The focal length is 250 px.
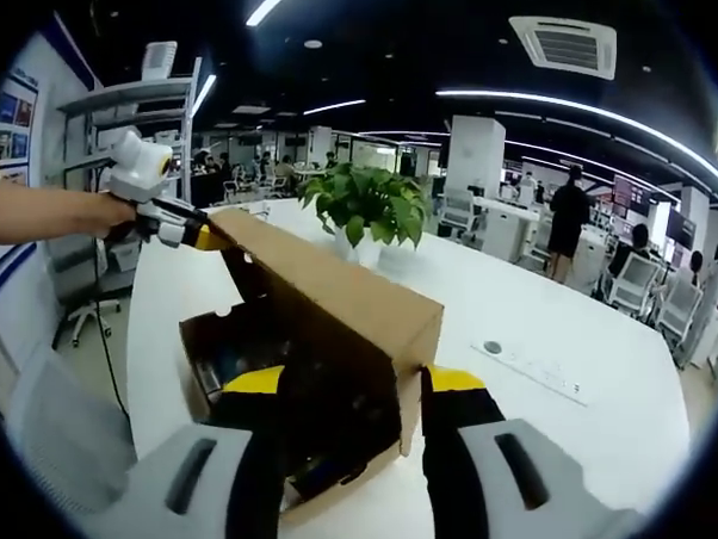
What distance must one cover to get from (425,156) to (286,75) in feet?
12.34

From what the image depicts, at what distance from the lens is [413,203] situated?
65.9 centimetres

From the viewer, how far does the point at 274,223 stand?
110.4cm

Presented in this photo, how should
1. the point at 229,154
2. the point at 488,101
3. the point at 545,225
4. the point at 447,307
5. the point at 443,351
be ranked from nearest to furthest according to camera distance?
the point at 443,351 < the point at 447,307 < the point at 545,225 < the point at 488,101 < the point at 229,154

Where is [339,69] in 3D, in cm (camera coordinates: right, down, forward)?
(-30.5, -330.4, 318.7)

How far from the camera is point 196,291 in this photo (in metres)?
0.53

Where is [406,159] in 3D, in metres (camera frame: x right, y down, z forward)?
(1.187, -2.735, 5.752)

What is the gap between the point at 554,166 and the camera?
453.8 cm

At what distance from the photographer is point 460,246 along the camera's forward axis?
3.363 feet

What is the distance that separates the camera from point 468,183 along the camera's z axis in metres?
4.93

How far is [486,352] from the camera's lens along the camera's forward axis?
424mm

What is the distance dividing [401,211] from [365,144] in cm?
603.5

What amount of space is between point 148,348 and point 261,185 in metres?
5.66

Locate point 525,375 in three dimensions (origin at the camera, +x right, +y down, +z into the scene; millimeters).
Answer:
(306, 197, 358)

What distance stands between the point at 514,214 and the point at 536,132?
3877 millimetres

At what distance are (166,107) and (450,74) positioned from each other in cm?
414.8

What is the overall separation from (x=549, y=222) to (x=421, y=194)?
2470mm

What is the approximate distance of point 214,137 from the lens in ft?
16.98

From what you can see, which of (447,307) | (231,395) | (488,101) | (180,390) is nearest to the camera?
(231,395)

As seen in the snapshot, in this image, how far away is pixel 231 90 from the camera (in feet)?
12.09

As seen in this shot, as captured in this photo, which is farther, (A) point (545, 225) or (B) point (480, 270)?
(A) point (545, 225)

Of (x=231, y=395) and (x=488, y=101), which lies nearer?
(x=231, y=395)

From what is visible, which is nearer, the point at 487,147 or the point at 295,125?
the point at 487,147
